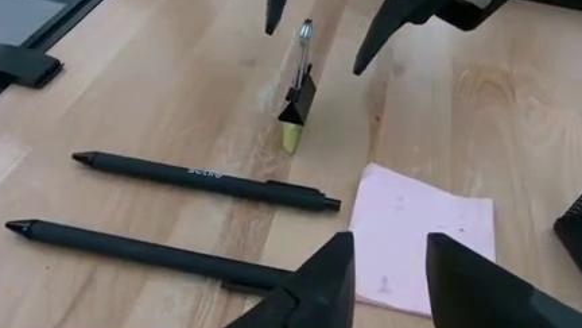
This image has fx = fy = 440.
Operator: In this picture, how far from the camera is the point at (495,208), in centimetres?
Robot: 23.4 centimetres.
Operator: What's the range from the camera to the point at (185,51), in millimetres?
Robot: 322 millimetres.
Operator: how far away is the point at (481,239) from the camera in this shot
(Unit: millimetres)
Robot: 217 millimetres.
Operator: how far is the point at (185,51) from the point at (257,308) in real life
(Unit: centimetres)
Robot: 28.2 centimetres.
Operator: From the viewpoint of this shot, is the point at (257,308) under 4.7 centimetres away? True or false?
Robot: False.
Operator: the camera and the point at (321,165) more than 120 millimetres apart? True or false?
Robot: True.
